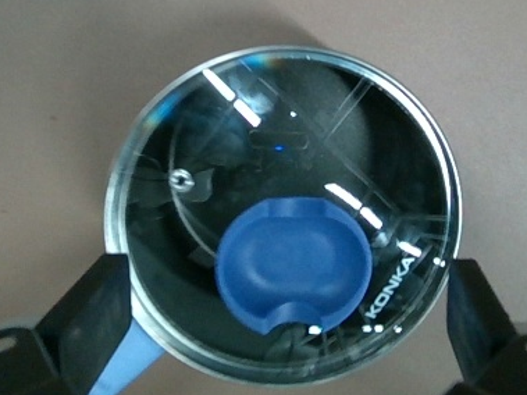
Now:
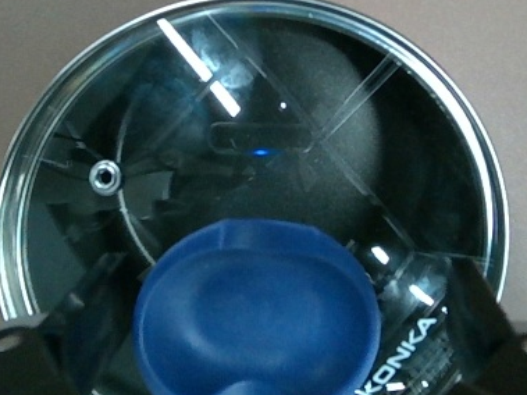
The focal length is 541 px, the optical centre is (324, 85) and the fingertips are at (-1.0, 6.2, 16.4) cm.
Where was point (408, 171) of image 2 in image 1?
[389, 158]
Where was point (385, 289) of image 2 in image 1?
[376, 239]
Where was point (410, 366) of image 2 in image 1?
[400, 295]
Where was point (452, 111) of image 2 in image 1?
[414, 114]
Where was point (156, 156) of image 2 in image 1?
[204, 160]
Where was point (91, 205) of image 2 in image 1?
[157, 200]
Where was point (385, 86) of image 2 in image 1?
[367, 95]
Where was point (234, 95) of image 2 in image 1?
[257, 114]
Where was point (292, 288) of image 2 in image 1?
[314, 240]
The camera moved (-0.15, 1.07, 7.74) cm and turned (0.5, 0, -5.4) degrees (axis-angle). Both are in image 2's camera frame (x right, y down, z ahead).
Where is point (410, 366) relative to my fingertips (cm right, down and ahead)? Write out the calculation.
Same point in image 1: (400, 295)
Lens distortion: small
Without the rotation = (400, 295) rotated by (-0.5, 0, 5.4) degrees = (380, 307)
Shift in y = 307 - 366 = -59 px
Pixels from centre = 307 - 85 = 222 px
Depth = (focal length * move down - pixels from centre * move ahead) / shift = (541 * 1.07 - 222 * 7.74) / (-59) = (578.87 - 1718.28) / (-59) = -1139.41 / (-59) = 19.3 cm
Right of the camera = (x - centre x) * depth / focal length = (410 - 324) * 19.3 / 541 = 3.1 cm
Down from the camera = (y - centre y) * depth / focal length = (366 - 85) * 19.3 / 541 = 10.0 cm
From the fingertips = (right, down, depth) - fingertips = (3.1, 10.0, 19.3) - (-1.0, 6.2, 16.4) = (4.1, 3.8, 2.9) cm
Between the fingers? no
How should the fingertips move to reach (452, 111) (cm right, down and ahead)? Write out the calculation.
Same point in image 1: (414, 114)
Lens distortion: small
Without the rotation = (414, 114) rotated by (-0.5, 0, 5.4) degrees = (411, 127)
Shift in x = 411 - 452 = -41 px
Pixels from centre = 411 - 324 = 87 px
Depth = (focal length * move right - pixels from centre * move ahead) / shift = (541 * (-0.15) - 87 * 7.74) / (-41) = (-81.15 - 673.38) / (-41) = -754.53 / (-41) = 18.4 cm
Right of the camera = (x - centre x) * depth / focal length = (452 - 324) * 18.4 / 541 = 4.4 cm
Down from the camera = (y - centre y) * depth / focal length = (111 - 85) * 18.4 / 541 = 0.9 cm
From the fingertips = (right, down, depth) - fingertips = (4.4, 0.9, 18.4) - (-1.0, 6.2, 16.4) = (5.4, -5.3, 2.0) cm
Between the fingers? no
